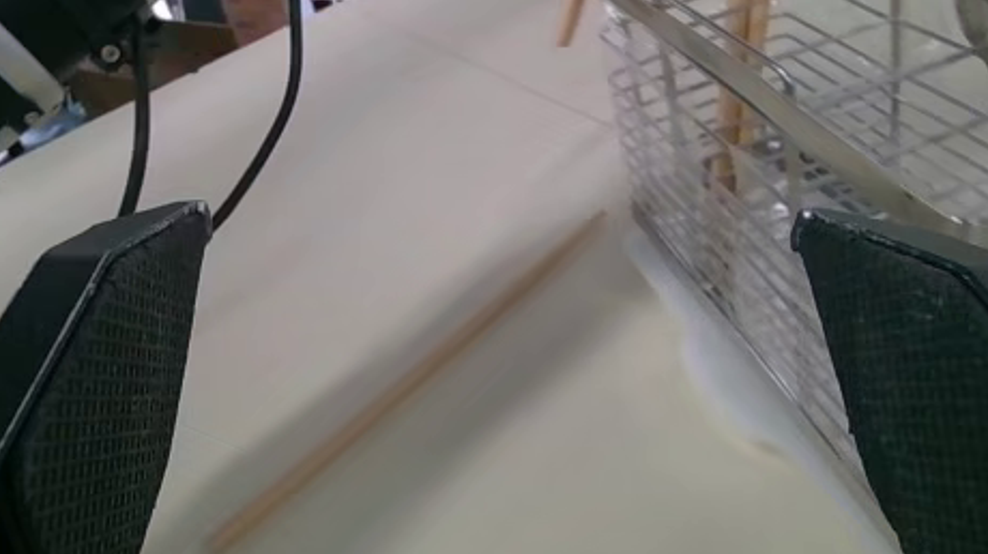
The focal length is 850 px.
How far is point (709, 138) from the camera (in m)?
0.279
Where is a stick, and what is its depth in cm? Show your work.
Position in the image: (387, 404)
Endpoints: (212, 551), (603, 223)
Apparent size = √((603 − 212)² + (551 − 223)²) = 510 px
Actual size ≈ 22.7 cm
Depth = focal length × actual size ÷ apparent size = 850 × 22.7 ÷ 510 = 37.8 cm
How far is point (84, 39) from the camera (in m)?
0.263
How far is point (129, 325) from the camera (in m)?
0.076
